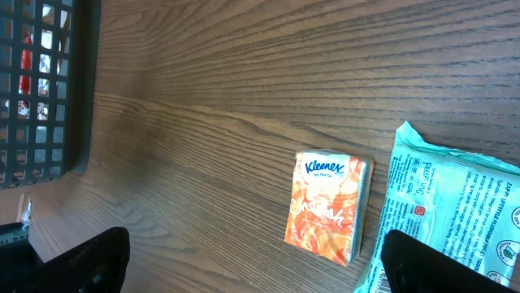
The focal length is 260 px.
For a person facing the camera, which one is on their left, the teal packet at (452, 204) or the orange packet at (333, 173)?
Answer: The teal packet
If the teal packet at (452, 204) and the orange packet at (333, 173) traded places, would the orange packet at (333, 173) end up to the left or right of the teal packet at (452, 204)?
Answer: Right
